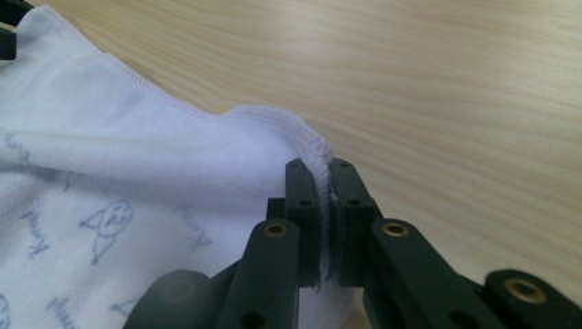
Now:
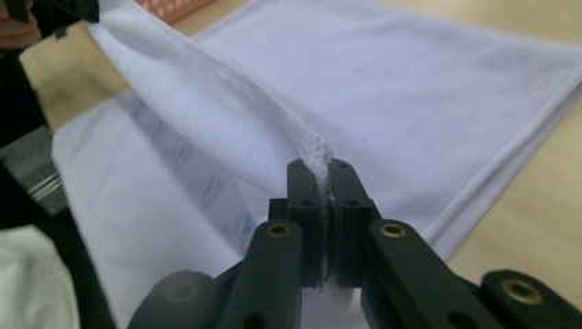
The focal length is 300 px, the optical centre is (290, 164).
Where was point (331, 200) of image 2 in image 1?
on the gripper
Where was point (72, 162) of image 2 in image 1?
out of view
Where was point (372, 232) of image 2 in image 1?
on the gripper
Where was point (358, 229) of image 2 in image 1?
on the gripper
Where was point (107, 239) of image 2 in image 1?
out of view
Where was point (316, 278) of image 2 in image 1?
on the gripper
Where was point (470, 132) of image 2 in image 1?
hidden
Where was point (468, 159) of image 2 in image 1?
hidden
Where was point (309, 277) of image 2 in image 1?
on the gripper
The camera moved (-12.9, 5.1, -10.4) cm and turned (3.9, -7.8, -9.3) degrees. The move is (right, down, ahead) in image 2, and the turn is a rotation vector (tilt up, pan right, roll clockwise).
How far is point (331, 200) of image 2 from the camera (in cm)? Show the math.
Match in image 1: it moves with the camera, so can't triangulate
Depth by eye ~ 9.0 cm
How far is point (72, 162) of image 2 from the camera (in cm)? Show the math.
Match in image 1: out of view, so can't triangulate
Depth by eye ~ 29.8 cm
